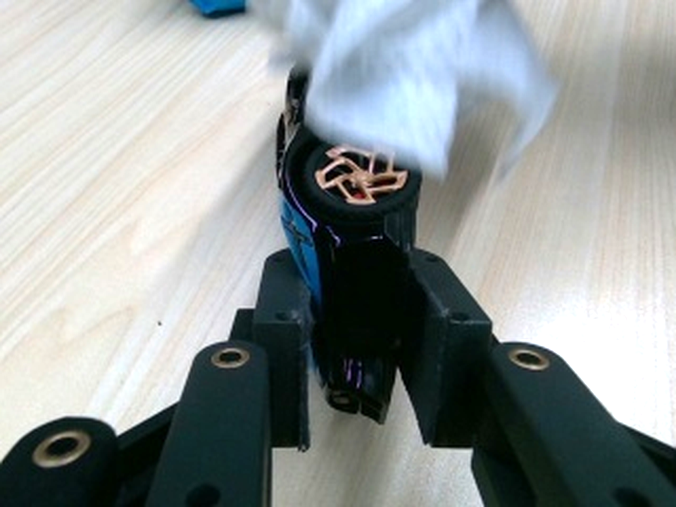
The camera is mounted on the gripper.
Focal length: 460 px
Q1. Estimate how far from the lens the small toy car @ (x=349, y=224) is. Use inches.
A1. 3.0

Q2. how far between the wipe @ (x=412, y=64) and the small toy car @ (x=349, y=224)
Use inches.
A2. 1.4

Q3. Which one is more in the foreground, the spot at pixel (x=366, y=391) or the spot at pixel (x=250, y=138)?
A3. spot at pixel (x=366, y=391)

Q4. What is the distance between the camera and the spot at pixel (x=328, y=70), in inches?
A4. 3.1

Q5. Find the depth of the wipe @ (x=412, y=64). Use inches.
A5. 3.5

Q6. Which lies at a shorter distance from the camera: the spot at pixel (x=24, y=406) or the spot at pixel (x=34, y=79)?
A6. spot at pixel (x=24, y=406)

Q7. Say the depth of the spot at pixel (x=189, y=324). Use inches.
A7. 5.5

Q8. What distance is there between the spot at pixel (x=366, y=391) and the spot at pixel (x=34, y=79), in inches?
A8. 9.5

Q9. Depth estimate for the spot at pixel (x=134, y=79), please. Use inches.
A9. 8.7

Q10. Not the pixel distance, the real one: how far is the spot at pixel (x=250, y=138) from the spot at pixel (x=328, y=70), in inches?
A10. 4.6

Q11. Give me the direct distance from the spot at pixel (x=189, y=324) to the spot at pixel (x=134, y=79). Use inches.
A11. 5.8

